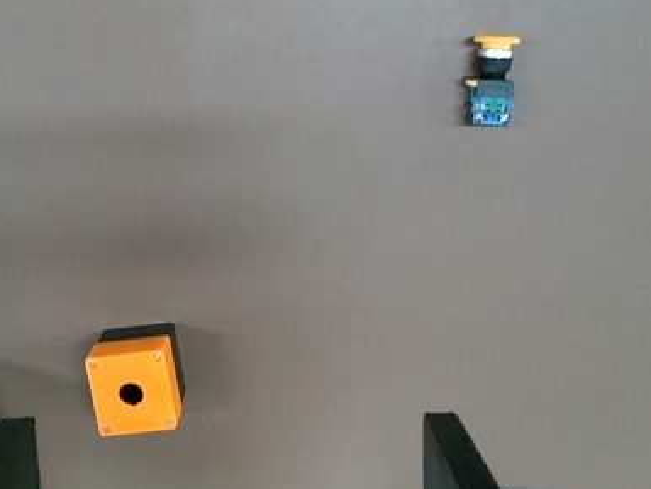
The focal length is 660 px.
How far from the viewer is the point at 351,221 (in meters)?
0.628

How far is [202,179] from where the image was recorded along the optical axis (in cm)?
60.7

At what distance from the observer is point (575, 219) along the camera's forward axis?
2.105ft

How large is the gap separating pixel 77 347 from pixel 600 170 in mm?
534

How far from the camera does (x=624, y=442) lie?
28.28 inches

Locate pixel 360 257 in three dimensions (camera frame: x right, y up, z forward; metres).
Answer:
(0.032, -0.011, 0.640)

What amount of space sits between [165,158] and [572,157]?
0.378 m

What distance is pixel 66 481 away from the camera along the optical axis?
69.5 centimetres

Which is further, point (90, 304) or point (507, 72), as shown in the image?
point (90, 304)

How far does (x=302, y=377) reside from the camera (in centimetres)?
67.5

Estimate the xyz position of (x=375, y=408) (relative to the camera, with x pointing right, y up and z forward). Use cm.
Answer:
(4.9, -16.5, 69.0)

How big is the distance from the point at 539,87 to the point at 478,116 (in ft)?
0.229

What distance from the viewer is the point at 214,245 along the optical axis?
0.627m

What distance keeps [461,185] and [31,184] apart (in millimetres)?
406

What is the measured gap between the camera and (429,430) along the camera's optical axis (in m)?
0.149

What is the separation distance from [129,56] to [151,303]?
0.779ft

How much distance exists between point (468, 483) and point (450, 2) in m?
0.523

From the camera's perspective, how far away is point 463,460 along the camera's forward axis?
0.132 meters

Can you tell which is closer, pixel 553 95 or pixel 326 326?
pixel 553 95

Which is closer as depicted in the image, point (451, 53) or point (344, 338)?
point (451, 53)

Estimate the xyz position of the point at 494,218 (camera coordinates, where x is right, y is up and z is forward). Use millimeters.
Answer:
(159, 26, 636)
